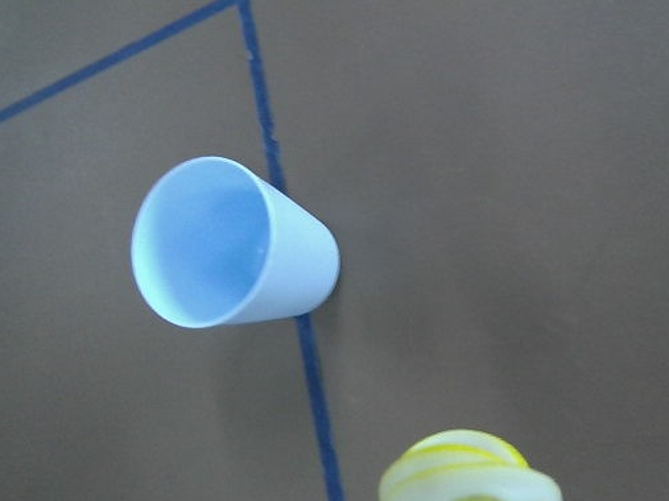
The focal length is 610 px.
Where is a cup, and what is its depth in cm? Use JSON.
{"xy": [224, 252], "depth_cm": 32.7}
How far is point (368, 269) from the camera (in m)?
0.333
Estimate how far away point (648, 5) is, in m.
0.303
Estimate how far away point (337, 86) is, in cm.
35.9
